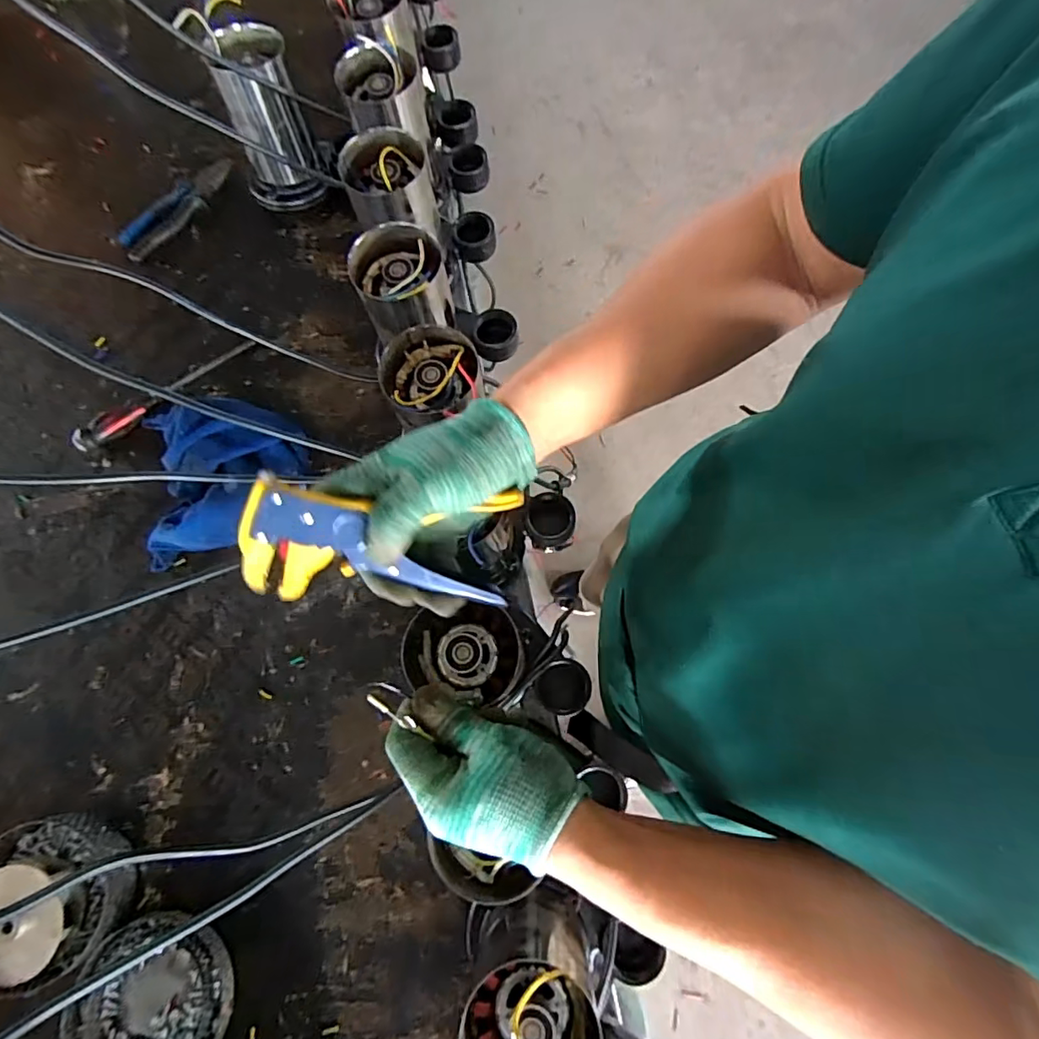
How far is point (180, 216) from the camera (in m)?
0.743
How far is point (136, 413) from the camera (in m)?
0.653
